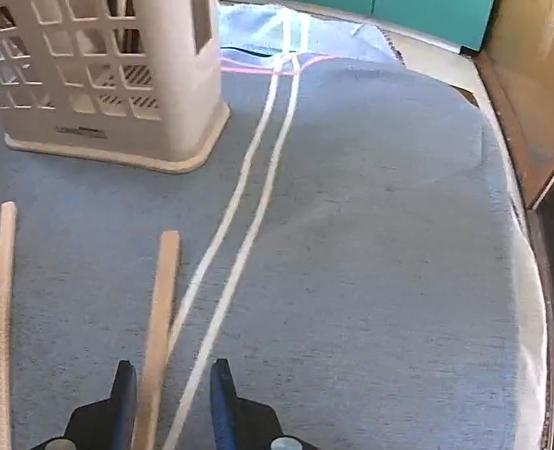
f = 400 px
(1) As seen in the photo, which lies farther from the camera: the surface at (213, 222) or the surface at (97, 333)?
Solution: The surface at (213, 222)
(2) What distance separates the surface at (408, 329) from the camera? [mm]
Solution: 145 mm
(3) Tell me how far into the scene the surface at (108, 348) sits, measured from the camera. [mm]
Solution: 134 mm
